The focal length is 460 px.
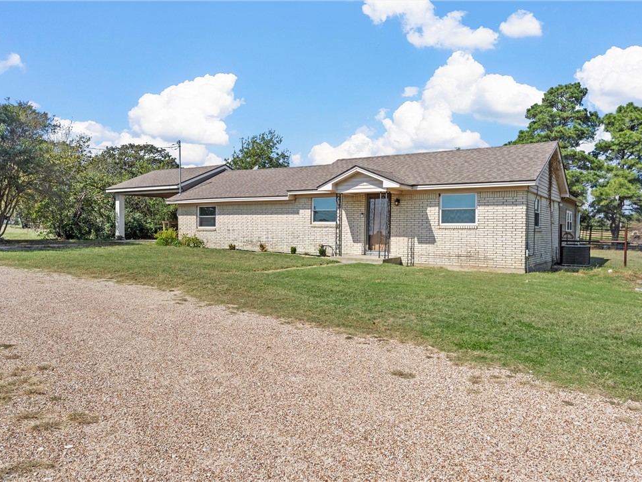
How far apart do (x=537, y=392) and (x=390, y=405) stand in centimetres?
145

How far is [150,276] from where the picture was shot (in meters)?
11.7

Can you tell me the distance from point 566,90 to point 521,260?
27.3 meters

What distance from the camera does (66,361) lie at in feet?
16.6

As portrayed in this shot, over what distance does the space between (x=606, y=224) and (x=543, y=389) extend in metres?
36.7

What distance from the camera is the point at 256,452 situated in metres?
3.14

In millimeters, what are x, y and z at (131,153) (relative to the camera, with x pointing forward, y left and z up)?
(53936, 22092, 10199)

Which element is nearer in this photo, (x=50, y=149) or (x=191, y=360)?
(x=191, y=360)

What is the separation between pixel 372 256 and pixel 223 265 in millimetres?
5575

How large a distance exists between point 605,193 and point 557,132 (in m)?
5.91

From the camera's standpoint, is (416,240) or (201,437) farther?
(416,240)

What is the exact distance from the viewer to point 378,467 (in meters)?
2.96

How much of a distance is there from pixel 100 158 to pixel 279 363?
43.5 m

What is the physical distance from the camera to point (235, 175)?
25.4m

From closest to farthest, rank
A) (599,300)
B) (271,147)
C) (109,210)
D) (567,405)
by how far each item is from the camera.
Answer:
(567,405) < (599,300) < (109,210) < (271,147)

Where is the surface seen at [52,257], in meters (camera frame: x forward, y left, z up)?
(15.48, 8.97, -0.57)

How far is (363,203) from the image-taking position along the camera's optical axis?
17.6m

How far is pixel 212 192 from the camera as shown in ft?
74.5

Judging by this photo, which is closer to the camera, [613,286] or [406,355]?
[406,355]

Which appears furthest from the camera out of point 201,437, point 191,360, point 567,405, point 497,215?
point 497,215

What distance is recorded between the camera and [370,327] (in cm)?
678

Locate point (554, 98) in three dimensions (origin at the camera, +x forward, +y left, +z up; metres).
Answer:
(36.05, -18.41, 11.25)

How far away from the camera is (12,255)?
16.3 m
